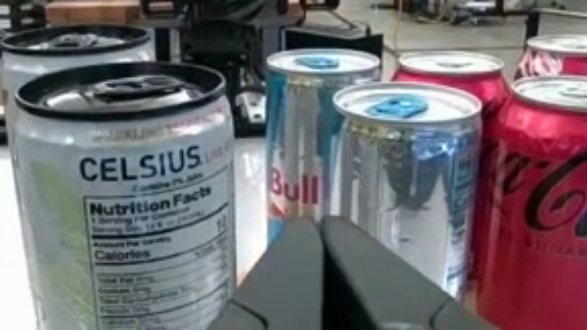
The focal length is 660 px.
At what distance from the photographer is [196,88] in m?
0.181

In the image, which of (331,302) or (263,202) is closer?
(331,302)

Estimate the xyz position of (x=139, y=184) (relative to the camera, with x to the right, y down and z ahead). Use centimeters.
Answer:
(-3.6, 0.4, 15.2)

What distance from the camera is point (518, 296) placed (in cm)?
30.6

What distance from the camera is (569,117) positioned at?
0.907ft

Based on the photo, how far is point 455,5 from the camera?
5430 mm

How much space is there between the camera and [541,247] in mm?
293

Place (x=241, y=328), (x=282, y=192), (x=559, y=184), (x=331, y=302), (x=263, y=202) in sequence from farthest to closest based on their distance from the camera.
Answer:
(x=263, y=202) → (x=282, y=192) → (x=559, y=184) → (x=331, y=302) → (x=241, y=328)

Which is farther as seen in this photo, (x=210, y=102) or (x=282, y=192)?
(x=282, y=192)

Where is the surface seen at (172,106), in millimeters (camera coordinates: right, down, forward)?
(-28, -13, 152)

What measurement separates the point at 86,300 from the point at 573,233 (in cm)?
20.9

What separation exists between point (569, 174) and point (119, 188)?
0.197 meters

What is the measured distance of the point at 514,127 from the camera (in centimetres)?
29.2

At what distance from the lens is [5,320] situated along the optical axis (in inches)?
16.17

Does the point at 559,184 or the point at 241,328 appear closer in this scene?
the point at 241,328

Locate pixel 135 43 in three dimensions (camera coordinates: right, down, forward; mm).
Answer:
(-56, -43, 230)

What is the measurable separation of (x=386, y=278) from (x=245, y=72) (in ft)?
2.224

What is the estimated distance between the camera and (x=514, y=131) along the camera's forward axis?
11.48 inches

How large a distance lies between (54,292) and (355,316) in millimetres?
108

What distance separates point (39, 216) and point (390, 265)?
103 millimetres

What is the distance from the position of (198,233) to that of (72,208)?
31 mm

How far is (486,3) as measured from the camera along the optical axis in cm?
551.2

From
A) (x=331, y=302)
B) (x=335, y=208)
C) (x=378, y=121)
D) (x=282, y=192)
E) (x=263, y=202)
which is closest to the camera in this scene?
(x=331, y=302)
